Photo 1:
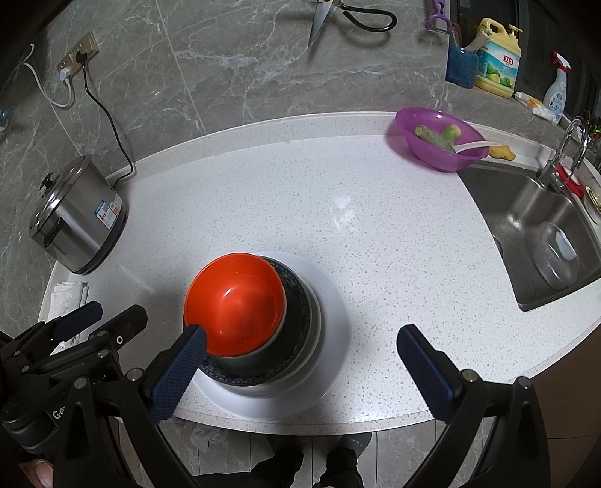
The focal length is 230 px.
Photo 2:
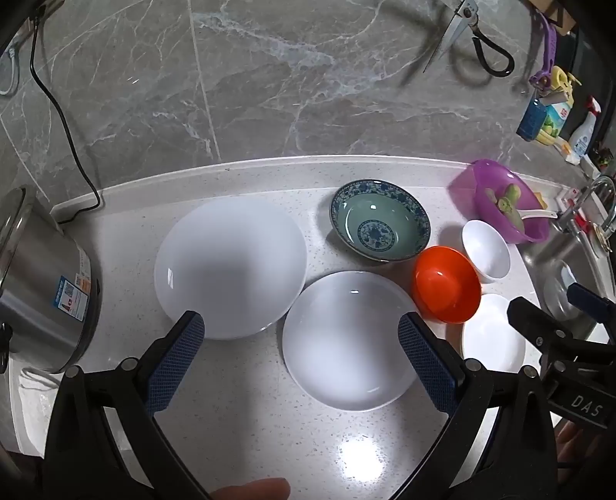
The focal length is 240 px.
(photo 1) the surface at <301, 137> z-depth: 504mm
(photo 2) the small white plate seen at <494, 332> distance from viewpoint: 275mm
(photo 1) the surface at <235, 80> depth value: 374mm
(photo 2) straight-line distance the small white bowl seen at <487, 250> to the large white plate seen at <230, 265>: 432mm
